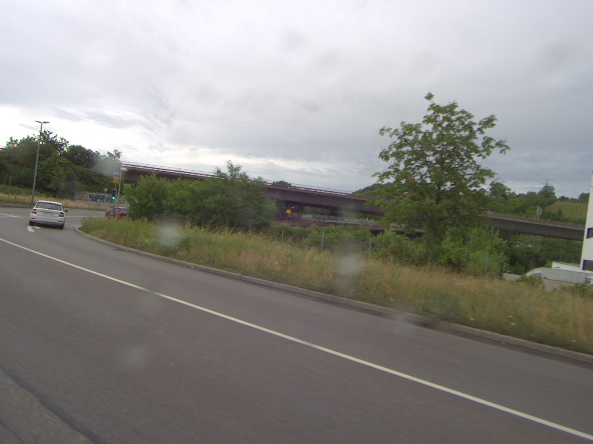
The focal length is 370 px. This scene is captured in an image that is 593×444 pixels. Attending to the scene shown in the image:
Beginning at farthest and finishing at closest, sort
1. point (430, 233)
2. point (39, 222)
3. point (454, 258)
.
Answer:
point (39, 222)
point (454, 258)
point (430, 233)

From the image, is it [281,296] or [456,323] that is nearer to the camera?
[456,323]

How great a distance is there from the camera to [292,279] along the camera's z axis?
1034cm

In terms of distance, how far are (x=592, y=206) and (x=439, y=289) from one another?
50.5 metres

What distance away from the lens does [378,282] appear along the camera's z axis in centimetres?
974

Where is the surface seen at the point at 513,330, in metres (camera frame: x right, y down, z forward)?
(4.22, 2.05, 7.25)

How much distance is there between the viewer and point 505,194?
1078cm

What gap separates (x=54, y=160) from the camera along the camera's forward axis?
190 feet

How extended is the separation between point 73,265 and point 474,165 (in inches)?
431

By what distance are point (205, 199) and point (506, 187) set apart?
17895mm

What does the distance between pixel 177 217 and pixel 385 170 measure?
20.6m

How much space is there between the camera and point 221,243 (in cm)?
1338

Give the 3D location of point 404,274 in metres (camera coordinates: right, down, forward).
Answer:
(3.24, 1.53, 11.11)

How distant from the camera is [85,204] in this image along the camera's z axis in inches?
2128

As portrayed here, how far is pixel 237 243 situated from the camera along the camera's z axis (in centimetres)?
1352

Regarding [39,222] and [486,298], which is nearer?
[486,298]

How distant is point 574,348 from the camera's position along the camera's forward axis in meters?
6.72

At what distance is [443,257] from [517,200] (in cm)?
665

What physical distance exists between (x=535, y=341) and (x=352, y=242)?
1393cm

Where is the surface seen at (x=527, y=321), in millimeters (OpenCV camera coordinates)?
(4633, 1934, 7484)

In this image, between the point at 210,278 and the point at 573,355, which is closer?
the point at 573,355

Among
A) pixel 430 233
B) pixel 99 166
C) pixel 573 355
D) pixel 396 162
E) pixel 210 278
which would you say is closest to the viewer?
pixel 573 355

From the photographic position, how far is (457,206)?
10953mm
